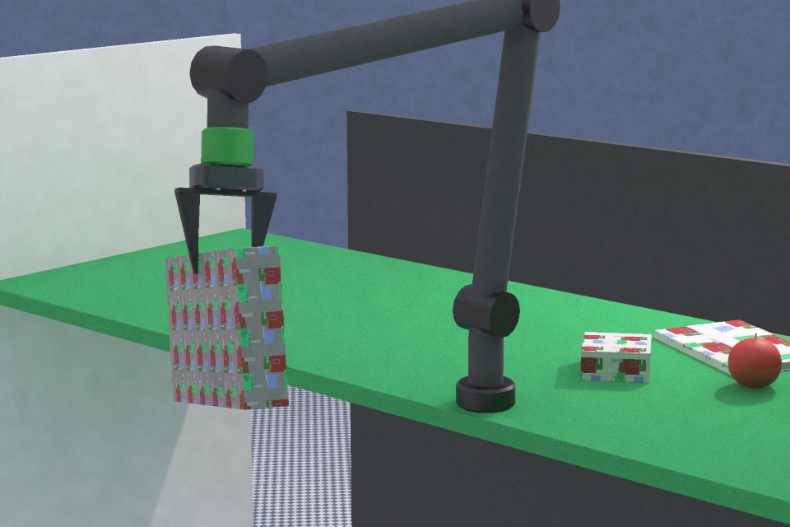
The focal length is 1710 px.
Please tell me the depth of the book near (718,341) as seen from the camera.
2.80 meters

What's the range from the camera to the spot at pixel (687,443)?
2.35 meters

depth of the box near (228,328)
2.02 meters

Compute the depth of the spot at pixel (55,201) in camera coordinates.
3.37 meters

